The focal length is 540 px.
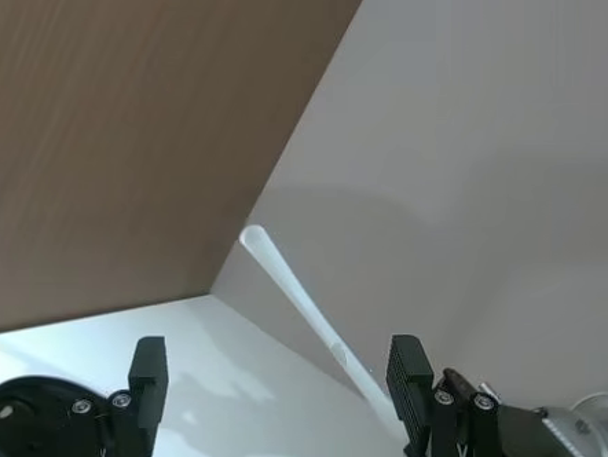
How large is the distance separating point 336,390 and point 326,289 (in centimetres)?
15.3

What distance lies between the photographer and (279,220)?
822 mm

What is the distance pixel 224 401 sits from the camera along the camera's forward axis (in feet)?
1.768

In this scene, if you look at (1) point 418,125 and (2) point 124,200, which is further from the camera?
(1) point 418,125

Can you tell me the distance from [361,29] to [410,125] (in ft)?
0.489

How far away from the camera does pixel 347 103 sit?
0.776 metres

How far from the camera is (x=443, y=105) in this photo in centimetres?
74.2

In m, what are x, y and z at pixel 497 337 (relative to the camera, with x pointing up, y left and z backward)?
(-0.148, -0.260, -0.749)

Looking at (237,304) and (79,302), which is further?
(237,304)

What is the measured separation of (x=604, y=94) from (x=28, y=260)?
0.664 meters

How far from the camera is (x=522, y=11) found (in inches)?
27.50

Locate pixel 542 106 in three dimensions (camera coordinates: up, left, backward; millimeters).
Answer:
(152, -297, -705)

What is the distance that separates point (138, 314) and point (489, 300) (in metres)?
0.460

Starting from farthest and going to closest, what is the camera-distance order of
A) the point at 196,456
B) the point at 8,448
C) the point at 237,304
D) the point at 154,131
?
1. the point at 237,304
2. the point at 154,131
3. the point at 196,456
4. the point at 8,448

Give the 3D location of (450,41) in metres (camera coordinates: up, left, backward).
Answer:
(0.244, -0.190, -0.731)

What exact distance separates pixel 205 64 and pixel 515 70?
0.415 meters

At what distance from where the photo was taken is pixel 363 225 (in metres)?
0.789

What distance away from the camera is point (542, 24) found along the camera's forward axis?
0.692 metres

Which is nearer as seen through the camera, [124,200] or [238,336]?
[124,200]

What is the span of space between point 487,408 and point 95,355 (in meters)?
0.420

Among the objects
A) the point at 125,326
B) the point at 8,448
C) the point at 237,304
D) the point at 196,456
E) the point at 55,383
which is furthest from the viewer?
the point at 237,304

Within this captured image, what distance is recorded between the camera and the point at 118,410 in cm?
15.0

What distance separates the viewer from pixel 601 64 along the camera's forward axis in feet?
2.211
